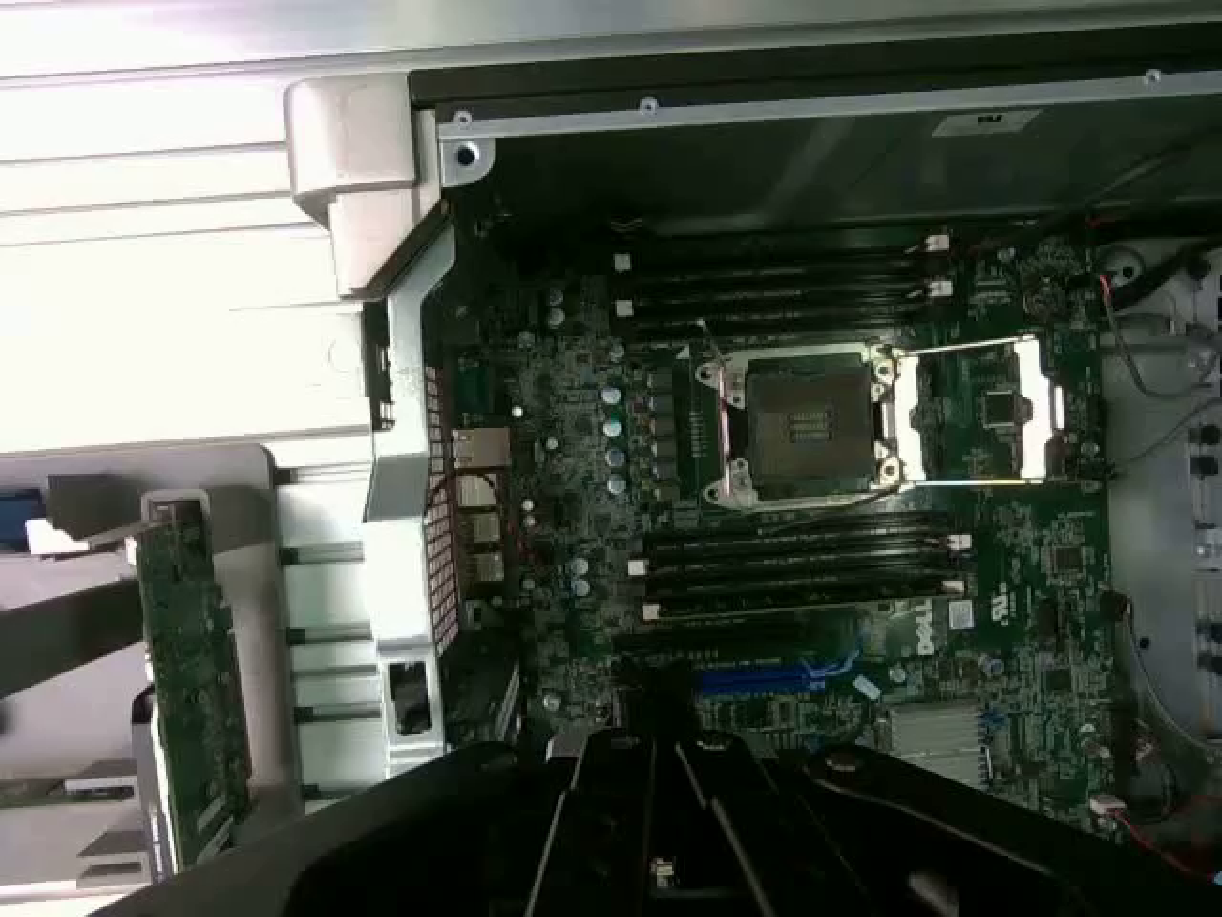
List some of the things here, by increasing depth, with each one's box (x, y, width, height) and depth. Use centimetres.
green computer motherboard: [426, 227, 691, 602], 35.1 cm
silver metal heatsink: [892, 701, 91, 88], 35.3 cm

